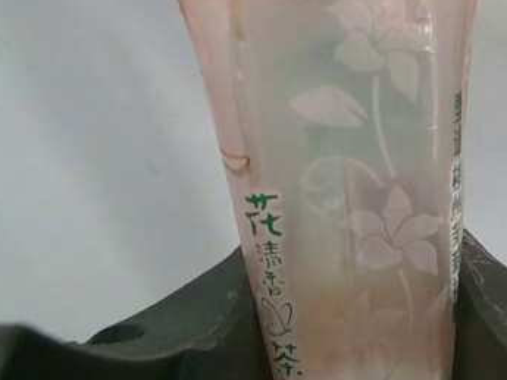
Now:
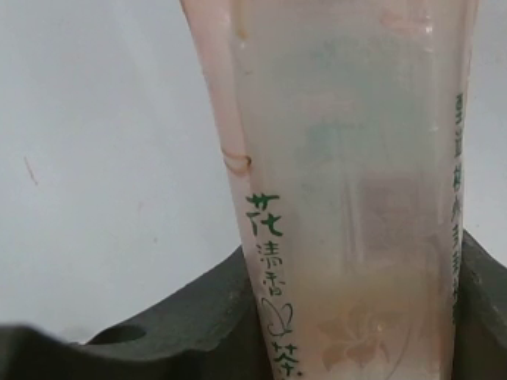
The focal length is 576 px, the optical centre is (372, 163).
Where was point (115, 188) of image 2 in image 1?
out of view
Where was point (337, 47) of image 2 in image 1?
moved
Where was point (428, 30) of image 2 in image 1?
moved
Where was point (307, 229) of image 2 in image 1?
moved
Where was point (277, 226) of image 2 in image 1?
moved
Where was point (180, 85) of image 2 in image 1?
out of view
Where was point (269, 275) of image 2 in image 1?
on the gripper
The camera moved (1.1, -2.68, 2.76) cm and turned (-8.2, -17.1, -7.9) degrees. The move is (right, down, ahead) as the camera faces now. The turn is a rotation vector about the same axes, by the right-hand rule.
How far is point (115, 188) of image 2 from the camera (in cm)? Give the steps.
Same point in image 1: out of view, so can't triangulate
Estimated depth ≈ 41.5 cm
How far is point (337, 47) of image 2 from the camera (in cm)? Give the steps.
Same point in image 1: it moved, so can't triangulate
Estimated depth ≈ 7.5 cm
